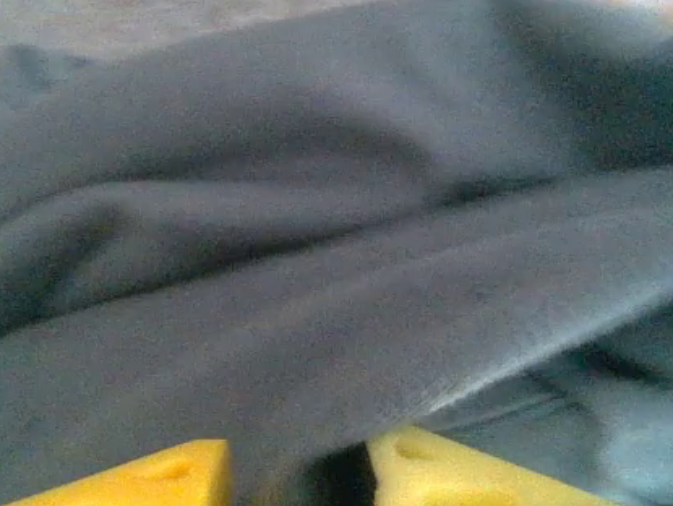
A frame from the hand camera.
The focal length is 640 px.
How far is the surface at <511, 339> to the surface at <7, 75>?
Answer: Roughly 243 mm.
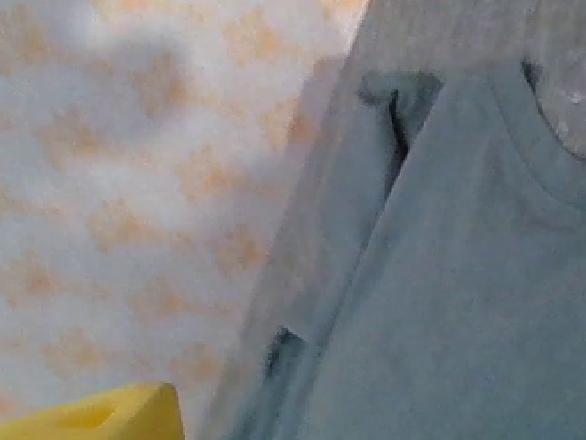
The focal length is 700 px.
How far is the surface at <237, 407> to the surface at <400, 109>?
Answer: Roughly 353 mm.
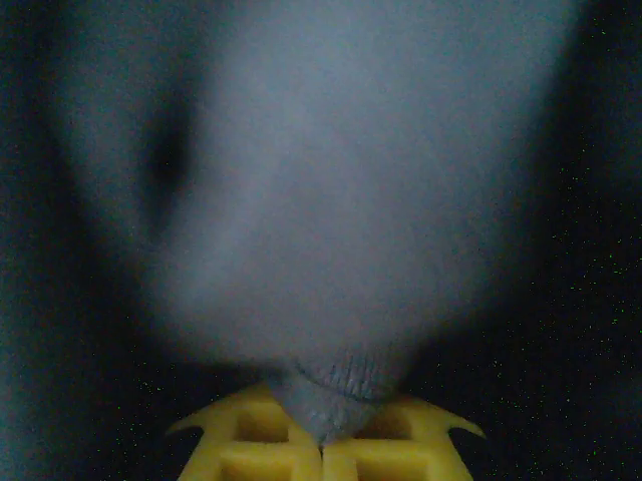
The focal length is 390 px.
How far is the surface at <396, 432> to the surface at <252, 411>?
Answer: Roughly 27 mm.
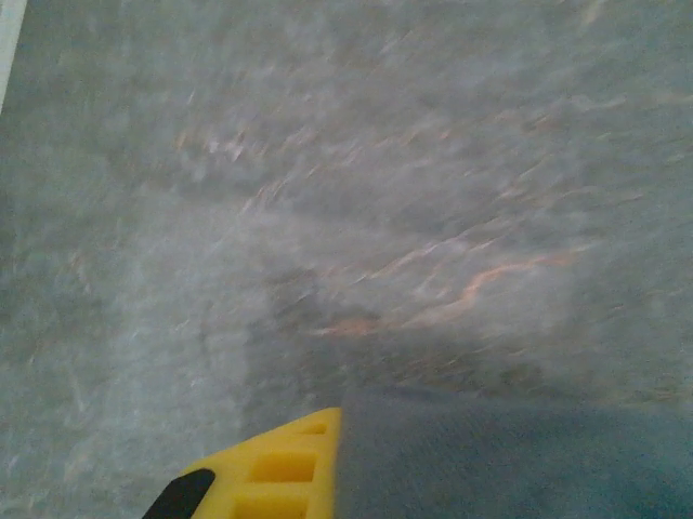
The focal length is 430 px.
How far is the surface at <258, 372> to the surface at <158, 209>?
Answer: Roughly 108 mm.
